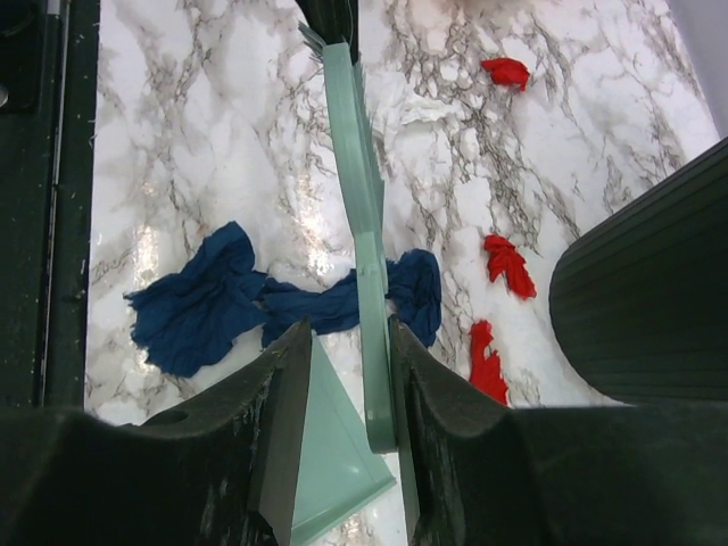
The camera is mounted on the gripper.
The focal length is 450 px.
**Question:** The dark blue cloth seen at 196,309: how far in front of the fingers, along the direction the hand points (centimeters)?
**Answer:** Approx. 13.5 centimetres.

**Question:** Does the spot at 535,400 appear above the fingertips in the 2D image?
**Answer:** No.

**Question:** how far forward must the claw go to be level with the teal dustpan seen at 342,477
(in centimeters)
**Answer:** Looks like 2.7 centimetres.

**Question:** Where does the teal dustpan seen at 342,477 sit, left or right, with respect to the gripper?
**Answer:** Left, judging by the image.

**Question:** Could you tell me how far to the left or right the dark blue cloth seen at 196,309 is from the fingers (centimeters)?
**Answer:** 13.3 centimetres left, roughly.

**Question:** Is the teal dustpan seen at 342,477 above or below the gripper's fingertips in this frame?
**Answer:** The teal dustpan seen at 342,477 appears below the gripper's fingertips in the frame.

